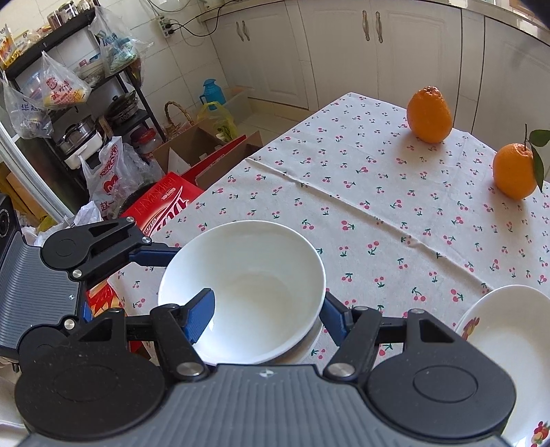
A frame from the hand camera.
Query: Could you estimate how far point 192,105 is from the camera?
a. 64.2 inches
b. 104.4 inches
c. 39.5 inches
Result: a
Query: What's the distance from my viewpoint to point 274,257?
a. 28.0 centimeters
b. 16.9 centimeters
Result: b
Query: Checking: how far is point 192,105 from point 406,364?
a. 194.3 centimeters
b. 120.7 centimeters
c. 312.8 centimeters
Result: a
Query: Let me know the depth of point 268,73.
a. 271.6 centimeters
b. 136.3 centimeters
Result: b
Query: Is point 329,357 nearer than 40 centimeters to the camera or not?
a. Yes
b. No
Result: a
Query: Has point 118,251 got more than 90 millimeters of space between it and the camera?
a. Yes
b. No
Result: a
